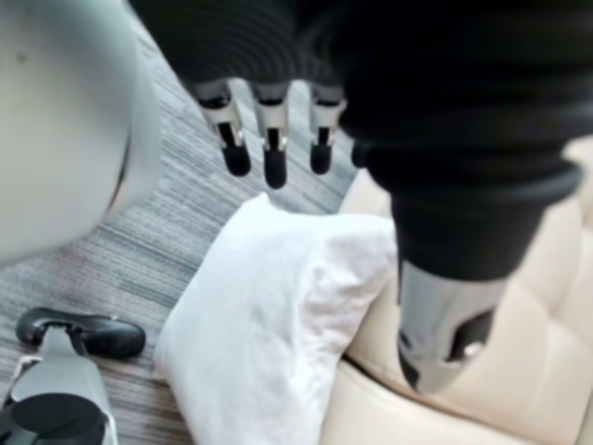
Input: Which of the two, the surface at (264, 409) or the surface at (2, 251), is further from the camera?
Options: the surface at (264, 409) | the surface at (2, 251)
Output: the surface at (264, 409)
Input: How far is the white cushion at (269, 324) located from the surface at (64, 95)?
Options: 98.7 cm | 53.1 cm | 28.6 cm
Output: 28.6 cm
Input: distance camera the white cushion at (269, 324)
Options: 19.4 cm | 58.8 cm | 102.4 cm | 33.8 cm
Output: 33.8 cm
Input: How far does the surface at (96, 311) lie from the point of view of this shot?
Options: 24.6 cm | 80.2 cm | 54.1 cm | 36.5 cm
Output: 54.1 cm
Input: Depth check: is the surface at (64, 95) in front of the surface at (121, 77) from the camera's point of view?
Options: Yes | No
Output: Yes
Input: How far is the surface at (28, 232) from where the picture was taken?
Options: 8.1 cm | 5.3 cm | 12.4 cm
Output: 12.4 cm
